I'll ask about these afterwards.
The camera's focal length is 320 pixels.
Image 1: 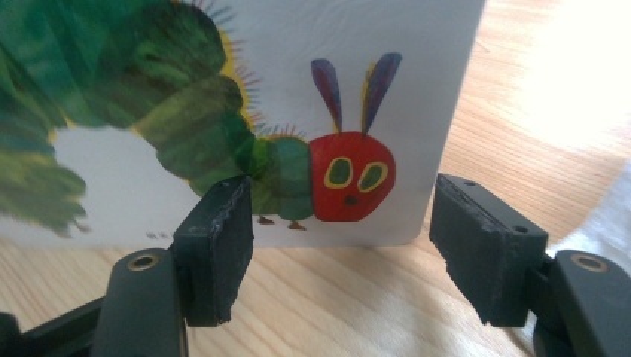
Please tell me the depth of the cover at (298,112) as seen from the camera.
3.1 inches

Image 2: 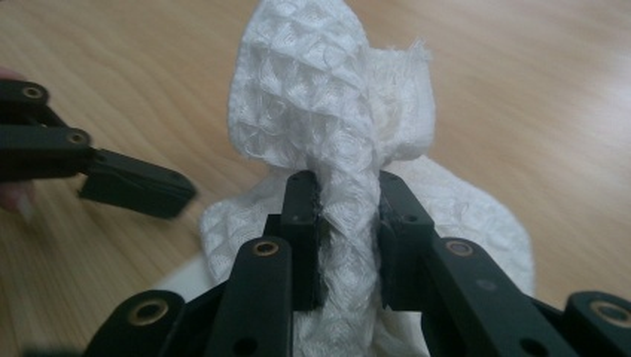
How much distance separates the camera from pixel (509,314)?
2.0 inches

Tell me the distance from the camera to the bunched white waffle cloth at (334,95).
3.3 inches

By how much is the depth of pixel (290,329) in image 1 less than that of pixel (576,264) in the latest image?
1.4 inches

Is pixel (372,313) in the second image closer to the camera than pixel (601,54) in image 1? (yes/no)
Yes

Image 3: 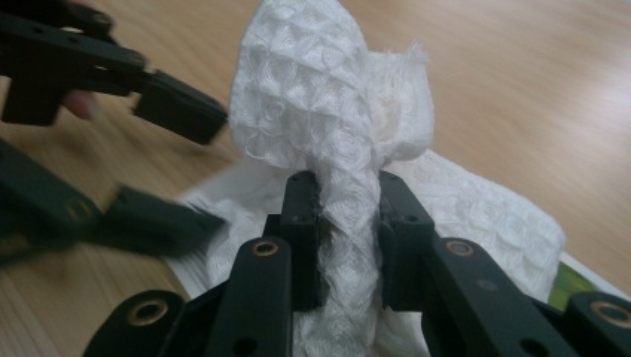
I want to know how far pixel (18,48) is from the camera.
4.3 inches

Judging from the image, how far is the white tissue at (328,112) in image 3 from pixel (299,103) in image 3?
0.3 inches

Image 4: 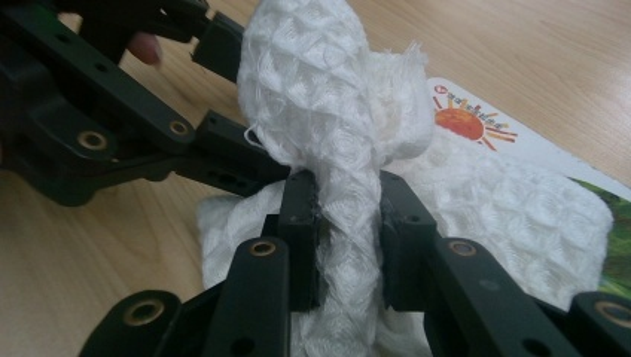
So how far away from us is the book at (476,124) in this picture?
6.0 inches

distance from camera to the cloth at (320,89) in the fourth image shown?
3.3 inches

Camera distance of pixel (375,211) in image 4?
3.2 inches

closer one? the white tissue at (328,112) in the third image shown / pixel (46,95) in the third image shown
The white tissue at (328,112) in the third image shown

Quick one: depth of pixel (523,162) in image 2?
7.2 inches

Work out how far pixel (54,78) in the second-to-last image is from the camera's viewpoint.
4.8 inches

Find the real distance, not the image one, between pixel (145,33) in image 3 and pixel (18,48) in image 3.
5.6 inches

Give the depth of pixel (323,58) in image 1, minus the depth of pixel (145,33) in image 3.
-6.6 inches

